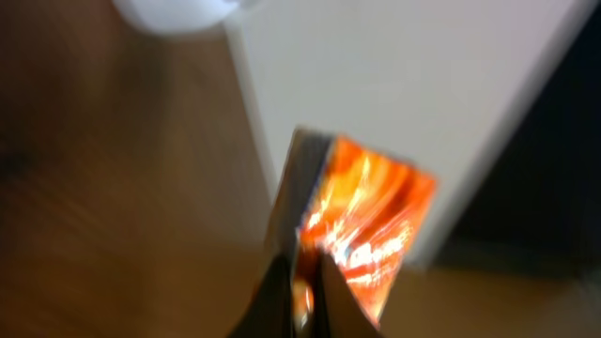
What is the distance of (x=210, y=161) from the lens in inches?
14.02

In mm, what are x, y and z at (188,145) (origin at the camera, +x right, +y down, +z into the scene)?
(-109, -22, 303)

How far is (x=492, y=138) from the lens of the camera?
45.2 cm

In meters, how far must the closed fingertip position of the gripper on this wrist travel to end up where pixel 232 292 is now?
0.410

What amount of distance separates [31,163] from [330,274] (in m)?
0.166

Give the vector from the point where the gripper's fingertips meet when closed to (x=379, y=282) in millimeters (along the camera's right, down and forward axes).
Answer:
(28, 3, 7)

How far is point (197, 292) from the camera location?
348 millimetres

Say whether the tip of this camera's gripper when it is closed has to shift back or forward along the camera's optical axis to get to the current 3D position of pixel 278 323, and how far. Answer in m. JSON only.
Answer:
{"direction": "back", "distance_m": 0.038}

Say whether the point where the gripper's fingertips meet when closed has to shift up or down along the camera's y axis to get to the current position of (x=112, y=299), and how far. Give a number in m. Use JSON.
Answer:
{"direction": "down", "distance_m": 0.059}

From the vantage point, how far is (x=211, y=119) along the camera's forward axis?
0.351 metres

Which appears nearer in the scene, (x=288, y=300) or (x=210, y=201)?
(x=288, y=300)

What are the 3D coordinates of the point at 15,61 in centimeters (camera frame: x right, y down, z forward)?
(-13.4, -5.0, 14.3)

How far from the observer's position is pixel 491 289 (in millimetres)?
753

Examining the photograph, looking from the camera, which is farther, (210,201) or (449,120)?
(449,120)

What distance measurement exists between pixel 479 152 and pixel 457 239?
40.8cm

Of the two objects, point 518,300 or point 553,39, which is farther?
point 518,300

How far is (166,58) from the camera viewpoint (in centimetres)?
25.7

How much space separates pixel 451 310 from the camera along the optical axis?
0.712 metres

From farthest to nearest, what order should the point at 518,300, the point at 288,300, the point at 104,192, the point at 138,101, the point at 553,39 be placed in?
the point at 518,300 > the point at 553,39 > the point at 138,101 > the point at 104,192 > the point at 288,300

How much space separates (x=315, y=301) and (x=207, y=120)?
293mm

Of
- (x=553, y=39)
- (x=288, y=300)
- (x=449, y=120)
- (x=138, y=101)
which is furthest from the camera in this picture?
(x=449, y=120)

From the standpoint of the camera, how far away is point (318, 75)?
397 millimetres

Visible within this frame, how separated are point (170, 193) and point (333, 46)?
0.807ft

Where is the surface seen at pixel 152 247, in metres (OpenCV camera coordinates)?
(-0.124, 0.068, 0.259)

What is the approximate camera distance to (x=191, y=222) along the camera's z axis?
32.2 centimetres

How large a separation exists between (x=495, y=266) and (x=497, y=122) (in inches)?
21.85

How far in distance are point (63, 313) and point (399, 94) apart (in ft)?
1.304
